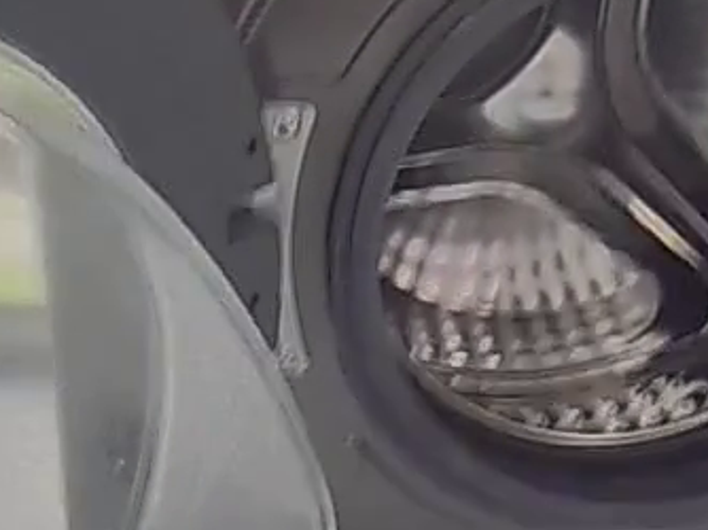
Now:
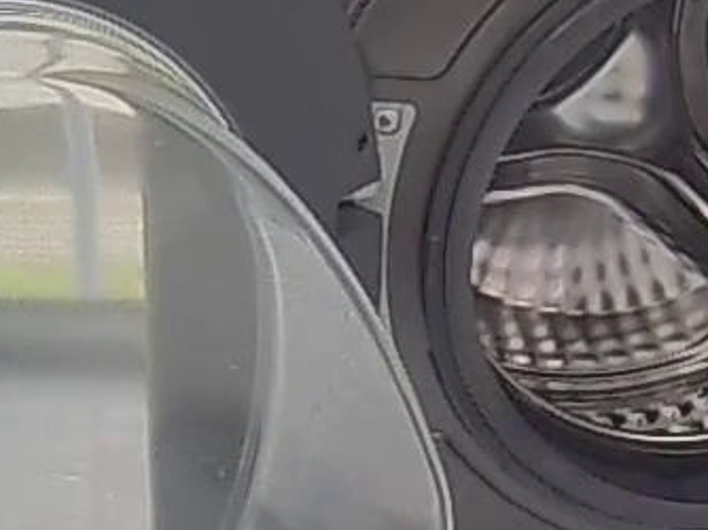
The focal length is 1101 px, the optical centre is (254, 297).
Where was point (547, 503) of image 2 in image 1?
[468, 505]
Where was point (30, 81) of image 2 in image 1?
out of view
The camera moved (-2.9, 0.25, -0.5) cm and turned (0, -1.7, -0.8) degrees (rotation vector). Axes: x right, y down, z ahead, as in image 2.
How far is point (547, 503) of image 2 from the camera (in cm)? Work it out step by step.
Same point in image 1: (468, 505)
Lens distortion: too large to triangulate
Estimated depth ≈ 56.2 cm
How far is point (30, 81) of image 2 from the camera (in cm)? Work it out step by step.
Same point in image 1: out of view, so can't triangulate
Estimated depth ≈ 26.9 cm
